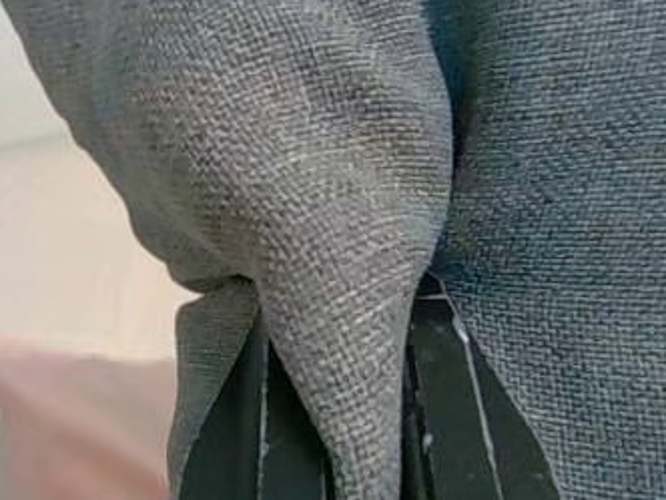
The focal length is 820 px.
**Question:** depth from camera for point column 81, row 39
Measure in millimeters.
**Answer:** 98 mm.

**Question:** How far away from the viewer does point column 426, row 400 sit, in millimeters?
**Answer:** 75 mm.

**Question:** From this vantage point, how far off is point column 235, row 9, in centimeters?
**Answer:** 7.8 cm.

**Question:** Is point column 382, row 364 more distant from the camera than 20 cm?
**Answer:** No.

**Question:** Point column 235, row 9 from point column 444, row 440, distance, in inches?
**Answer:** 1.8 in.

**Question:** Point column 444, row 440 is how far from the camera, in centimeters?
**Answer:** 7.2 cm.

